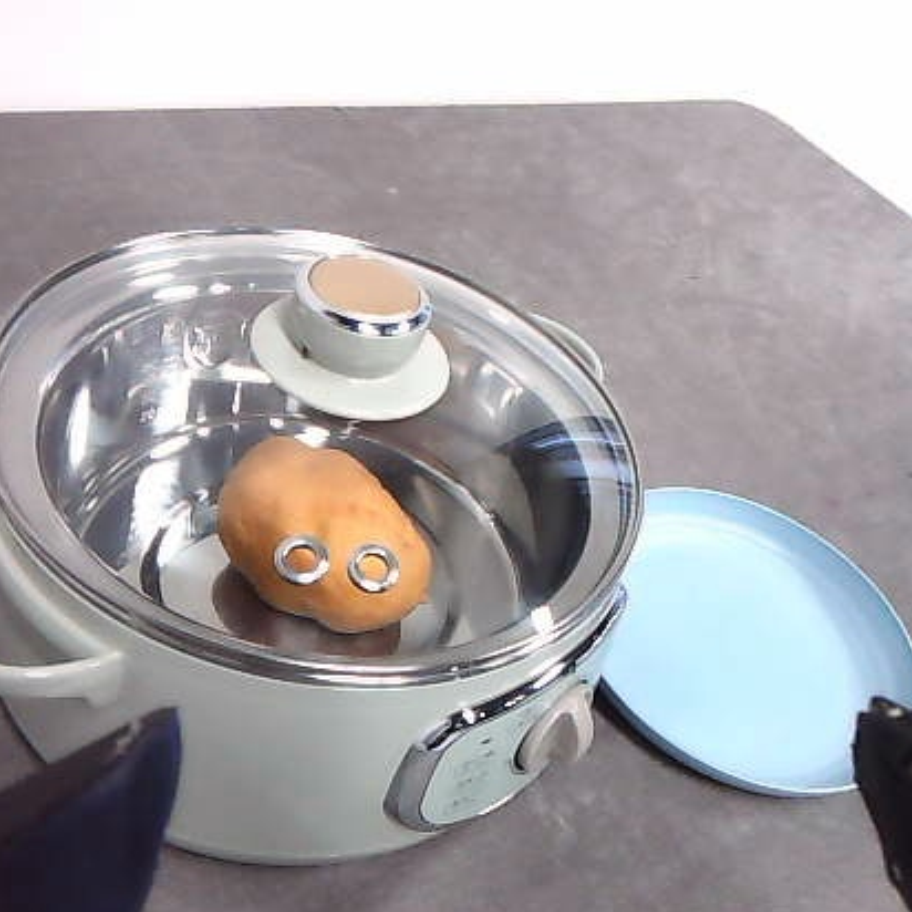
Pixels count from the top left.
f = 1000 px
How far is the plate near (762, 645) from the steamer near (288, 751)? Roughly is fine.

31cm

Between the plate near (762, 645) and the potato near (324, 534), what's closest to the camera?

the potato

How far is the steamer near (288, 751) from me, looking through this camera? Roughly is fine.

32cm

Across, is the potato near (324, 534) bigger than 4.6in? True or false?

false

